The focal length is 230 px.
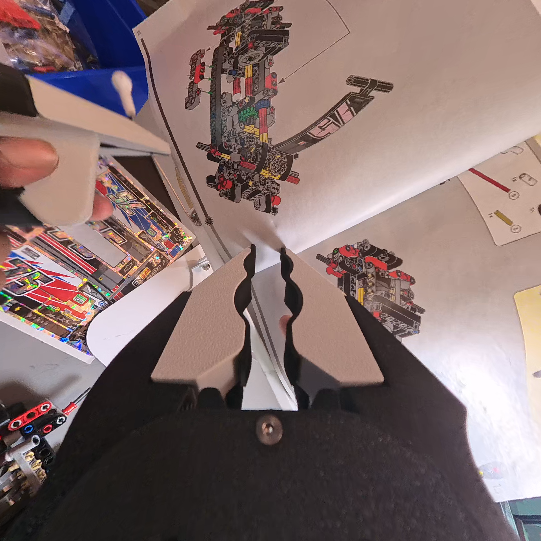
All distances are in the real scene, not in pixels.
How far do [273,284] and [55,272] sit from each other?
224mm

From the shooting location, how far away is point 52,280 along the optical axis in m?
0.221

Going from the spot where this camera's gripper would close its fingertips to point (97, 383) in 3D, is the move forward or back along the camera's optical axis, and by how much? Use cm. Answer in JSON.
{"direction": "back", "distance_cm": 9.0}

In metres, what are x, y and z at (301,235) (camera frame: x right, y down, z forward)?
(0.019, -0.022, 0.145)

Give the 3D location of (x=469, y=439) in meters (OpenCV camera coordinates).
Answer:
(0.149, 0.127, 0.170)

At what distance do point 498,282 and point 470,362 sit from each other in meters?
0.055

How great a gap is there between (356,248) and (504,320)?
0.098m

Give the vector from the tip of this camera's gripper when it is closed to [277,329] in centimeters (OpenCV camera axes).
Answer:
(0.5, 5.7, 1.0)

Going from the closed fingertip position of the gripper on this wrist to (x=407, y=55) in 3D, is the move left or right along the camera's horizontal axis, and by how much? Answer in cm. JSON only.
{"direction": "right", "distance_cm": 7.0}

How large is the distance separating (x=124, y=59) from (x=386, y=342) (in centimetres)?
43.2

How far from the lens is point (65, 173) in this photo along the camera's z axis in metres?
0.108

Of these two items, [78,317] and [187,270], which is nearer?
[78,317]

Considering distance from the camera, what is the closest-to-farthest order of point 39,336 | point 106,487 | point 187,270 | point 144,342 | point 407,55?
point 106,487, point 144,342, point 407,55, point 39,336, point 187,270

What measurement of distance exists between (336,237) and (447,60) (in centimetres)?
9.9

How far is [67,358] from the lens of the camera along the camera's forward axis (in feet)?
0.704

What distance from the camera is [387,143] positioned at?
0.397ft

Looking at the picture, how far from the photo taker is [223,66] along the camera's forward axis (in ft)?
0.500

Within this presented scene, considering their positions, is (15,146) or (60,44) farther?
(60,44)

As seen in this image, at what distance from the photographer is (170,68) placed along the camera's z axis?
16.9 centimetres

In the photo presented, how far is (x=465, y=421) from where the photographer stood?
0.143m

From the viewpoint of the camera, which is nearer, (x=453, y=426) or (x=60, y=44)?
(x=453, y=426)

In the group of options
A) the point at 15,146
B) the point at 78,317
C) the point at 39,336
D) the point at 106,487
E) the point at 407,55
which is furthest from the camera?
the point at 78,317

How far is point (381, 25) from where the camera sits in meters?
0.120

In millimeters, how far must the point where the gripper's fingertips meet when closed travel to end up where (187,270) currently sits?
208

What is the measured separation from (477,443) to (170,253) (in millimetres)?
362

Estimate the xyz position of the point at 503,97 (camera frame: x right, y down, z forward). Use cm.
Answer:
(10.8, -8.0, 10.5)

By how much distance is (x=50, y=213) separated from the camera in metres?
0.108
